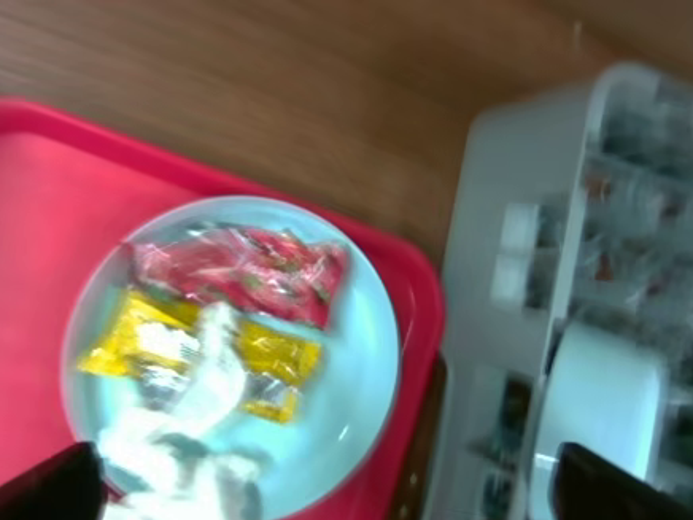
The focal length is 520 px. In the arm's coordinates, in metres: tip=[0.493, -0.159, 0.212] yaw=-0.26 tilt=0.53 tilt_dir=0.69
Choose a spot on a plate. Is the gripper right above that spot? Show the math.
Plate: pixel (315, 450)
Where the gripper would land: (215, 341)
Error right in the image ≈ 0.066 m
Error up in the image ≈ -0.076 m
Image right, in the arm's axes = (cos(yaw), sin(yaw)) = (cos(-0.26), sin(-0.26)) = (0.966, -0.257)
Image up, in the arm's axes = (-sin(yaw), cos(yaw)) = (0.257, 0.966)
Move = error right · image right + error up · image up = 0.066 · (0.966, -0.257) + (-0.076) · (0.257, 0.966) = (0.044, -0.090) m
Target = tip + move = (0.493, -0.159) + (0.044, -0.090) = (0.537, -0.249) m
Distance to move = √(0.044² + (-0.090)²) = 0.100 m
Lined up (within 0.02 m)? 0.100 ≥ 0.02, so no
